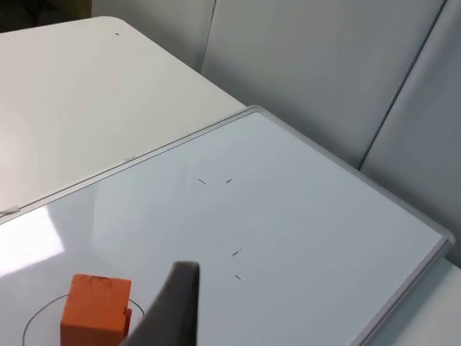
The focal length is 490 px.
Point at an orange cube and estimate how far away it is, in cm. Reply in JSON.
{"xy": [96, 313], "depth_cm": 40.9}
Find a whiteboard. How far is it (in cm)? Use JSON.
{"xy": [307, 254], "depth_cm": 64.9}
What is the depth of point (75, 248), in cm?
58.3
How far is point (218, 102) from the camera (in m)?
0.911
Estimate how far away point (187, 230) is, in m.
0.639
